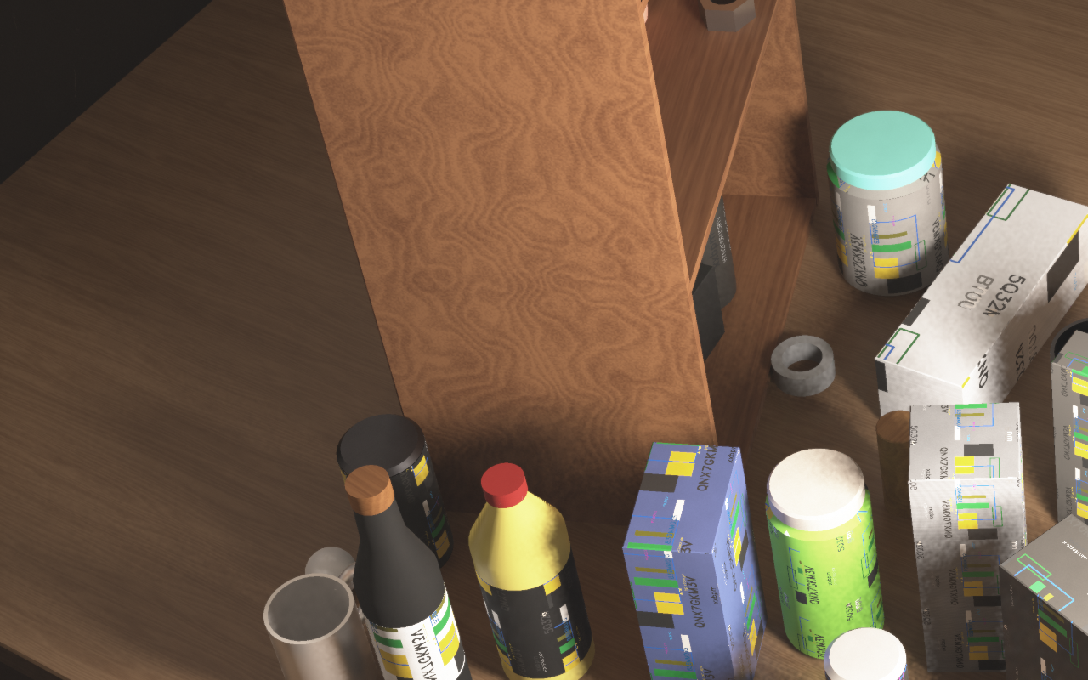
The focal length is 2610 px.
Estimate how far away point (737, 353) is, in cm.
207.6
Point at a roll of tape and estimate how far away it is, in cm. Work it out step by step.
Pixel: (807, 378)
Edge pixels: (773, 369), (833, 362)
Size in pixels = √((833 - 773)² + (369 - 362)²) = 60 px
Physical size ≈ 4.8 cm
Distance from the camera = focal length × physical size / size in pixels = 2610 × 4.8 / 60 = 208.8 cm
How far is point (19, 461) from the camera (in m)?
2.138
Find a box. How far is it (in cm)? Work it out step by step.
Pixel: (988, 305)
Edge pixels: (937, 275), (1037, 352)
Size in pixels = √((1037 - 937)² + (352 - 275)²) = 126 px
Physical size ≈ 10.0 cm
Distance from the camera = focal length × physical size / size in pixels = 2610 × 10.0 / 126 = 207.1 cm
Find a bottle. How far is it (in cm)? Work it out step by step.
Pixel: (529, 581)
Edge pixels: (480, 586), (574, 562)
Size in pixels = √((574 - 480)² + (586 - 562)²) = 97 px
Physical size ≈ 6.7 cm
Distance from the camera = focal length × physical size / size in pixels = 2610 × 6.7 / 97 = 180.3 cm
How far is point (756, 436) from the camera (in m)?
2.020
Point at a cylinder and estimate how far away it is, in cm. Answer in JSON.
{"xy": [894, 461], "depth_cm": 189.4}
